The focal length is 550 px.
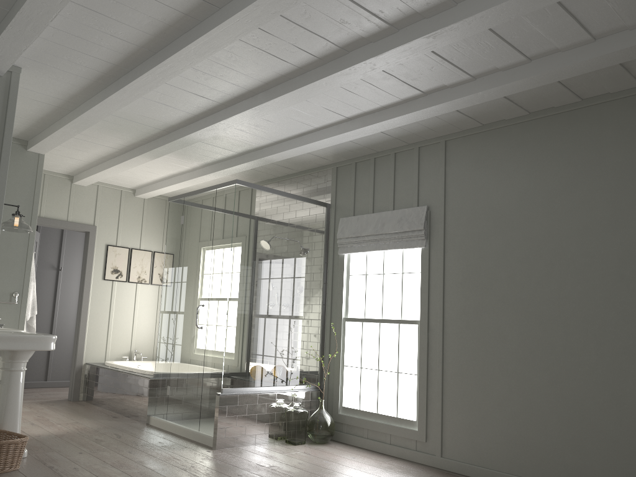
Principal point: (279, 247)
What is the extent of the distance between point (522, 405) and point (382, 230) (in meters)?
1.90

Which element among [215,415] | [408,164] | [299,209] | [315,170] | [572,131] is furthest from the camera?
[315,170]

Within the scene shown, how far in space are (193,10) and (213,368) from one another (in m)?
3.02

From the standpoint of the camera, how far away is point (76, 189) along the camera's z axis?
695 cm

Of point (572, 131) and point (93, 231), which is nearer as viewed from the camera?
point (572, 131)

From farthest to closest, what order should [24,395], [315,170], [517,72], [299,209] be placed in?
[24,395] > [315,170] > [299,209] > [517,72]

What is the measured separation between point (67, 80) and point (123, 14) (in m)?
1.16

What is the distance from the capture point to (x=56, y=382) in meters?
7.87

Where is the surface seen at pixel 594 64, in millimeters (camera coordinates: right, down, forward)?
(1852, -1070, 3224)

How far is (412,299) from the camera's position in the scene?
4.88 m

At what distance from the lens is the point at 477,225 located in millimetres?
4443

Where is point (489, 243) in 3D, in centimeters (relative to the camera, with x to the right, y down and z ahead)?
(166, -3, 434)

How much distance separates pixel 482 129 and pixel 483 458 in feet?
8.51

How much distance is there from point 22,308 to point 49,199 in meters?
1.76

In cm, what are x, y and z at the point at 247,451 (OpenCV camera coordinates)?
(-27, 172, 464)

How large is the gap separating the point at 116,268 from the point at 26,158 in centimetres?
205

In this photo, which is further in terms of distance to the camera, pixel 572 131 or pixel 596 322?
pixel 572 131

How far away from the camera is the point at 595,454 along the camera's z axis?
359 cm

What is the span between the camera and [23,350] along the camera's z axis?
3958 millimetres

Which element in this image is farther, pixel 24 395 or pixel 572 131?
pixel 24 395

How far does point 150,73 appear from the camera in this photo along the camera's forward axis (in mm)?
3669

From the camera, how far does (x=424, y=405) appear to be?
4.58 m

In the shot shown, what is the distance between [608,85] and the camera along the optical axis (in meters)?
3.68
